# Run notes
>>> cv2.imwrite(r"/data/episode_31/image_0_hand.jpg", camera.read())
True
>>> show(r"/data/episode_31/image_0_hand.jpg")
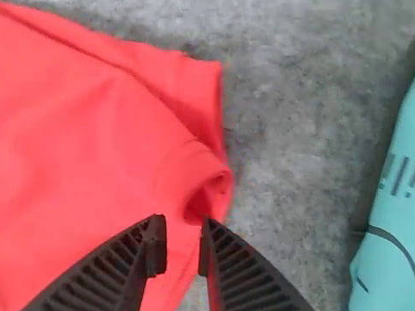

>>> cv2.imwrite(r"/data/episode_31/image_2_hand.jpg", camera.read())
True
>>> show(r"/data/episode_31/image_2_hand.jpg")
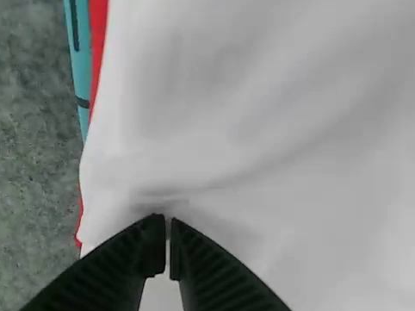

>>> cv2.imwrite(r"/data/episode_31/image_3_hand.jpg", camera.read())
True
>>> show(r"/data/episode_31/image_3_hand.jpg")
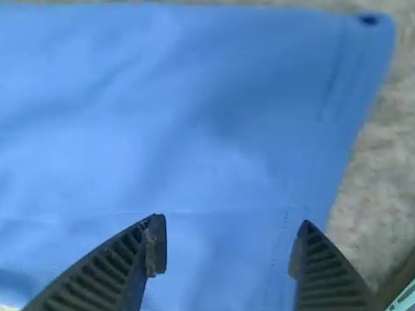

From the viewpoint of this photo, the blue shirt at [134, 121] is 168 millimeters away.
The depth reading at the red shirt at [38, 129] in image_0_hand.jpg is 196 millimeters.
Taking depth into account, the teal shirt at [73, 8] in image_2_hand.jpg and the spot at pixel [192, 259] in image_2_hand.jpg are 82 millimeters apart.
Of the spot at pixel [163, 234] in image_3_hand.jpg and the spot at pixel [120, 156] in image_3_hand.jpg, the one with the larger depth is the spot at pixel [120, 156] in image_3_hand.jpg.
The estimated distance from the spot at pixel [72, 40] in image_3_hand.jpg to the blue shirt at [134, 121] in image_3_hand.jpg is 41 millimeters.
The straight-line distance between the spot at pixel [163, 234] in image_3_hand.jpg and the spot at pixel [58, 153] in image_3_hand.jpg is 77 millimeters.
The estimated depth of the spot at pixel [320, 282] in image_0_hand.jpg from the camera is 217 millimeters.
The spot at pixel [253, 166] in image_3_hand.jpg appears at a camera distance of 176 millimeters.
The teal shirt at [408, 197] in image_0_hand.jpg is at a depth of 177 millimeters.
